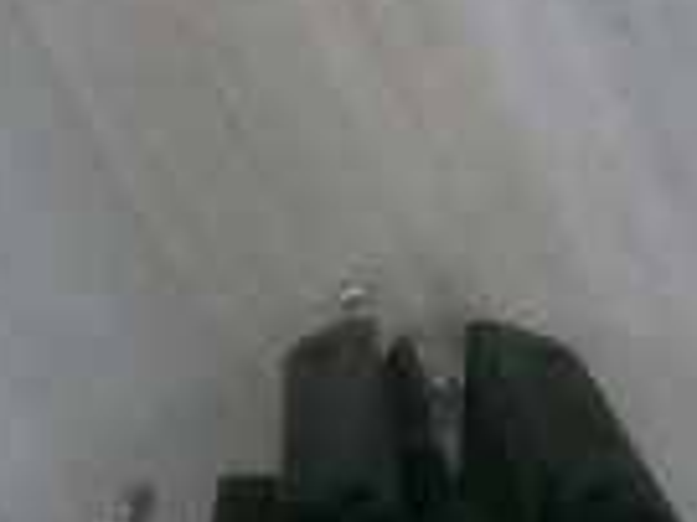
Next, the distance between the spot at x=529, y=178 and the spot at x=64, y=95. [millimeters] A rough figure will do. Approx. 44 millimeters.
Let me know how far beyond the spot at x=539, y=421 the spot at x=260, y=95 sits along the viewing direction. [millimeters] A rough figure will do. Approx. 27 millimeters.
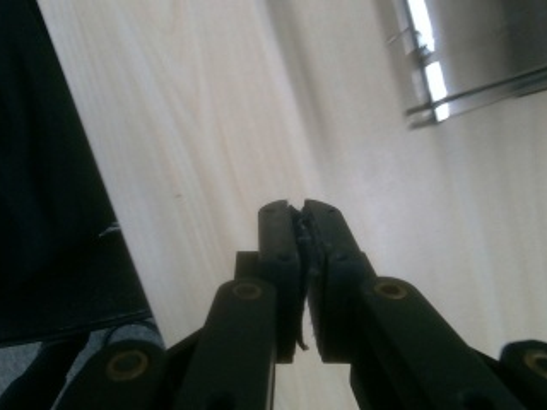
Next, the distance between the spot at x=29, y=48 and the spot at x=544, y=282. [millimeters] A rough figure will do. Approx. 379 millimeters.
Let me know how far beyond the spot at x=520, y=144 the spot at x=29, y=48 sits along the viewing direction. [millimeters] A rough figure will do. Approx. 42 millimeters.
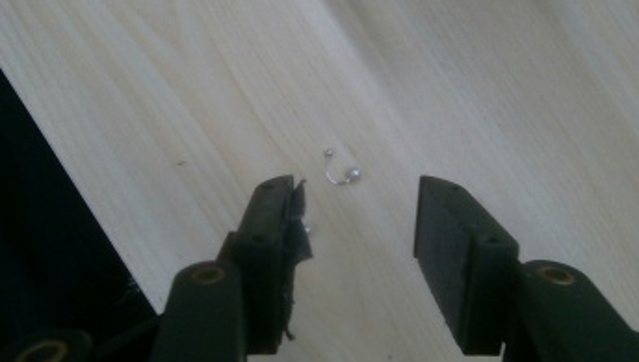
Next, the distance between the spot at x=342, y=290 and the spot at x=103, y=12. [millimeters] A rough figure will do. Approx. 139 millimeters.
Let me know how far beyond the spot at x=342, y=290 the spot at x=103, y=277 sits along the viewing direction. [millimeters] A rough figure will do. Approx. 100 millimeters.
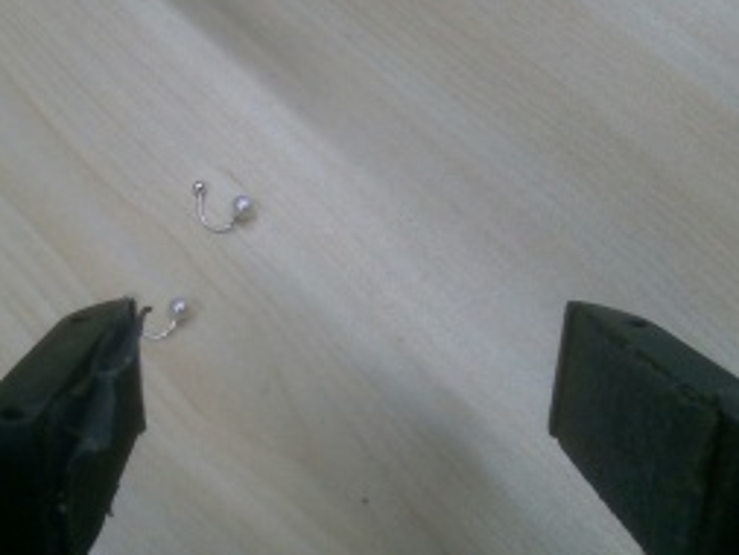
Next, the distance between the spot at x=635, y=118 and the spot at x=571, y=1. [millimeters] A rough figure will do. Approx. 35 millimeters.
